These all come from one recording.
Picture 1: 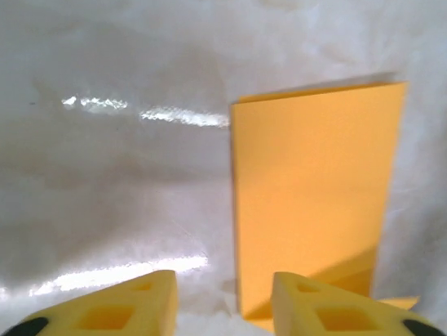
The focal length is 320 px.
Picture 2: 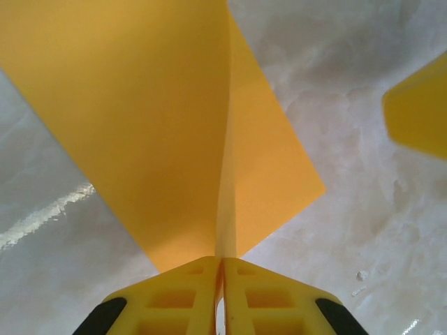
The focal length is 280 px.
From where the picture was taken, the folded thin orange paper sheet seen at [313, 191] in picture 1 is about 0.147 m away.
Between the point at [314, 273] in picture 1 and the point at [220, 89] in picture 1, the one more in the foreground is the point at [220, 89] in picture 1.
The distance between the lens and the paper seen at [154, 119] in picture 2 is 0.122 m.
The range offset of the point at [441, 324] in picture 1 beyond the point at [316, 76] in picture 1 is 0.163 m.
